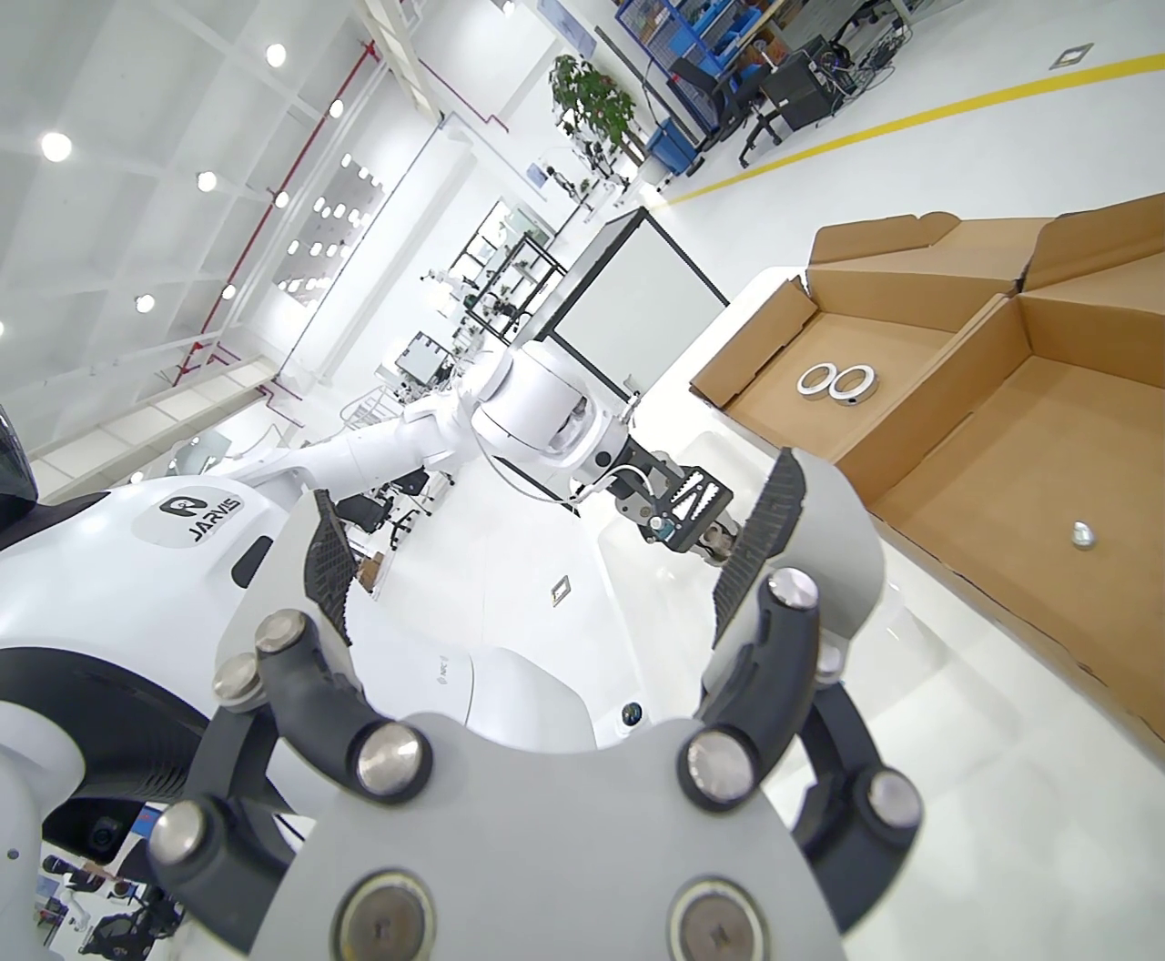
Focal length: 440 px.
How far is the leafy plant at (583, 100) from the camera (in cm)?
381.7
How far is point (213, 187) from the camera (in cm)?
420.7
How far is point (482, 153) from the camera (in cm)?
525.7
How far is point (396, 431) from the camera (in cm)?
56.7
